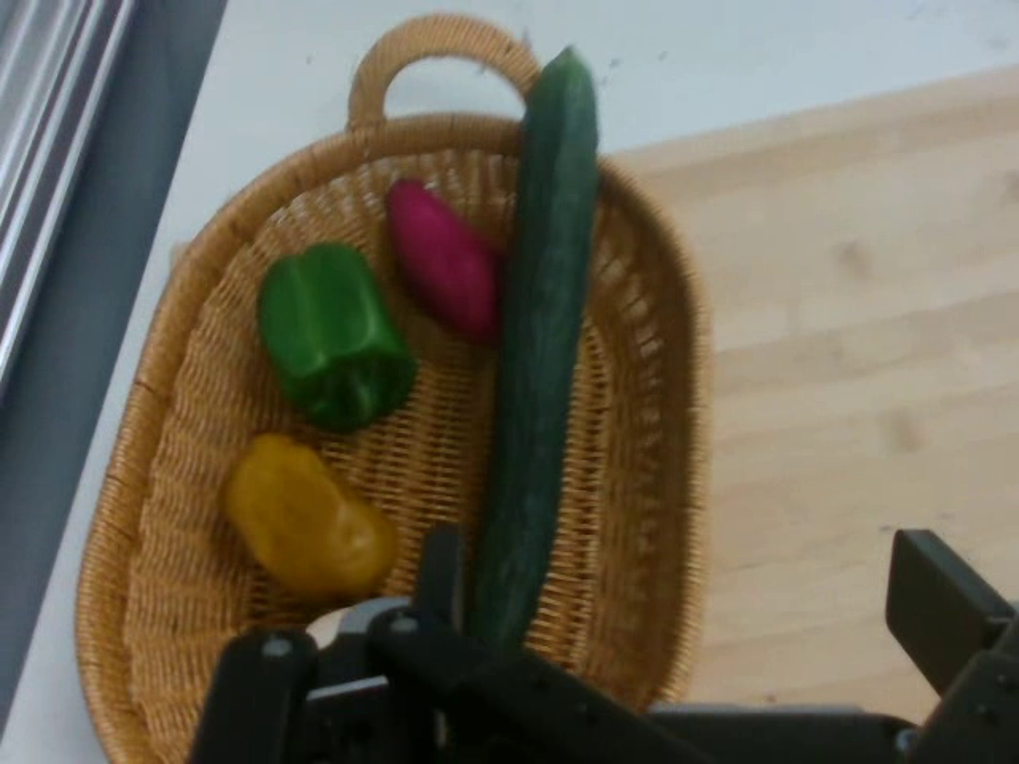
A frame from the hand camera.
Where would the cucumber be in the camera's coordinate system (x right, y down, z forward)? Give x, y, z in meters.
Answer:
(0.022, -0.090, 0.432)
Tell me the coordinates of the basket weave in the camera's frame of reference, where the axes are x right, y down, z forward, in meters.
Answer:
(-0.158, 0.095, 0.452)
